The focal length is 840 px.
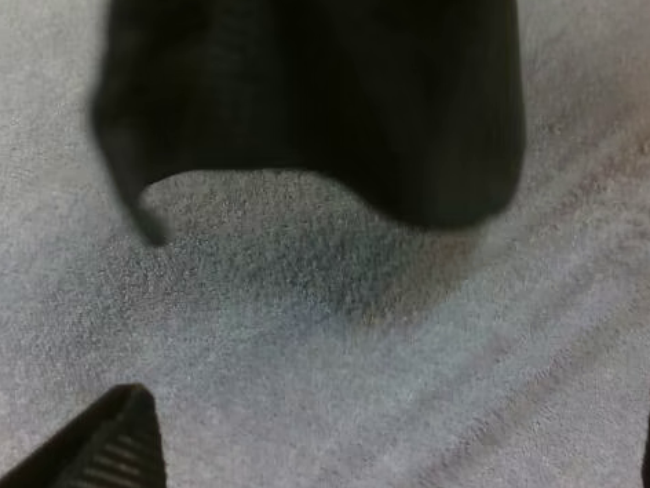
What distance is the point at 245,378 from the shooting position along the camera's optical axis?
407mm

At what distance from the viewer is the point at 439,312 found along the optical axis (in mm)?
428

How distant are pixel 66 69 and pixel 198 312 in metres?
0.203

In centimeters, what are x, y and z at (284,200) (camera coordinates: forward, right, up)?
(47.2, -2.3, 2.4)

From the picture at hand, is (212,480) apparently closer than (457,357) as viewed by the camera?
Yes

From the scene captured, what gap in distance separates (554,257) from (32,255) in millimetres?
277

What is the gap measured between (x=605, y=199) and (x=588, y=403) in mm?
129

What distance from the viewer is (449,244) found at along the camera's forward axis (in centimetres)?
45.3

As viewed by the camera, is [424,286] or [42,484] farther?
[424,286]

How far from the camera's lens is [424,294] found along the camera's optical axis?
17.08 inches

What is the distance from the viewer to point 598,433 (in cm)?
39.0

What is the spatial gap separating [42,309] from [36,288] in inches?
0.54

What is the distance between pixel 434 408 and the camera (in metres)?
0.396

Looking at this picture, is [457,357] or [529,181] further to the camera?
[529,181]

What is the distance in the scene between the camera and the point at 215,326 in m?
0.424

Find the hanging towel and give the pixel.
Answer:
[311, 48]

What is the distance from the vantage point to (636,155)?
0.491 metres

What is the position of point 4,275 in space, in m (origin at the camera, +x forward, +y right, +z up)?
(0.444, -0.164, -0.016)
